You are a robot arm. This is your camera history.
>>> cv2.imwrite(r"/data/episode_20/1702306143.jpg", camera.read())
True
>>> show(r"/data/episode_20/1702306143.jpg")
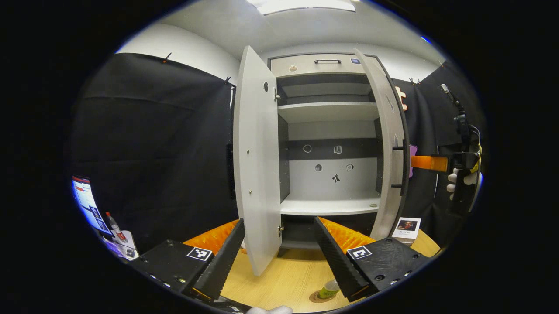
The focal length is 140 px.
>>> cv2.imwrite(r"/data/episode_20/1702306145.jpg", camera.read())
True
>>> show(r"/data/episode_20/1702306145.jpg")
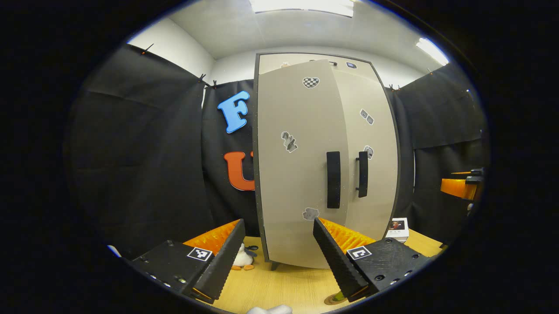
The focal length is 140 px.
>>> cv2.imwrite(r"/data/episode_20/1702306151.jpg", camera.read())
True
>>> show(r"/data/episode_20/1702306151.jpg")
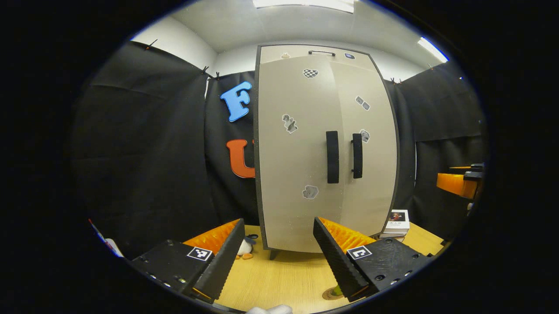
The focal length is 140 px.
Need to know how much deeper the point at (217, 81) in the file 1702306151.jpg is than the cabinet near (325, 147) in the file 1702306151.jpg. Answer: Approximately 0.612 meters.
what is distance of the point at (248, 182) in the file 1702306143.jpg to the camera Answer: Approximately 0.277 meters.
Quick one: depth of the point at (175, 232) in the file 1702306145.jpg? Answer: It's roughly 0.540 meters from the lens.
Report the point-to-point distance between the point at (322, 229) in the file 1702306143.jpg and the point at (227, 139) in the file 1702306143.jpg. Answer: approx 1.098 meters
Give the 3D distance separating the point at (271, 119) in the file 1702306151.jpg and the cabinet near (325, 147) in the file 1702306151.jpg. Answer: They're about 0.138 meters apart.
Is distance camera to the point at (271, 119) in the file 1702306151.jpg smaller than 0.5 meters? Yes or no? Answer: Yes.
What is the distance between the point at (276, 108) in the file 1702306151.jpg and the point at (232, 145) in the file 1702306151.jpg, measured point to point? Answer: I get 0.700 meters.
